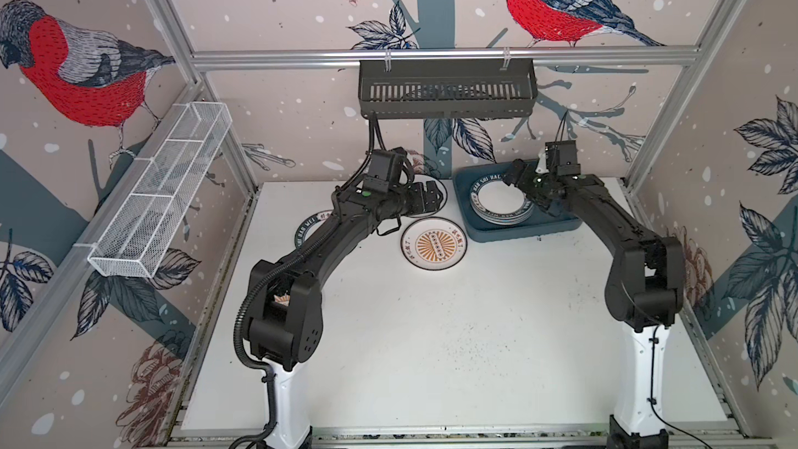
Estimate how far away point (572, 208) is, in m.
0.752
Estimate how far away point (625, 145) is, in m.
1.171
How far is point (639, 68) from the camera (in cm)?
99.0
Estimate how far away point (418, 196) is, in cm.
83.0
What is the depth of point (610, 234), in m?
0.664
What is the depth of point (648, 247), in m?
0.617
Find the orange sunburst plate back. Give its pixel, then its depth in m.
(429, 243), 1.079 m
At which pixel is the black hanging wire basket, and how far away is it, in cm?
(508, 88), 95.1 cm
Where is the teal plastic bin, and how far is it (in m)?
(540, 222), 1.079 m
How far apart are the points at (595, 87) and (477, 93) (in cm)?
30.2
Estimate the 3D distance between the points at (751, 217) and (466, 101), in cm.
67.7
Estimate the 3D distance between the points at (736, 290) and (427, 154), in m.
0.817
